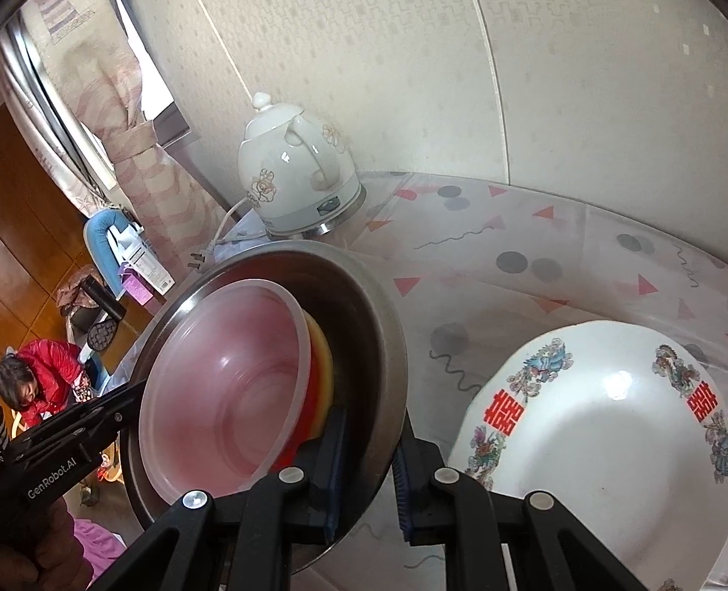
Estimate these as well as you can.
Query: How far away from the viewer does the spot at pixel (289, 499) sit (meters)? No need to be exact.
Result: About 0.07 m.
Query: Compute the norm of the vector from the spot at pixel (250, 533) to the spot at pixel (182, 567). I need it in meters. No need to be exact.
Result: About 0.02 m.
Query: Let me know the depth of the spot at pixel (250, 533). I need it in meters. No need to be exact.
Result: About 0.05 m.
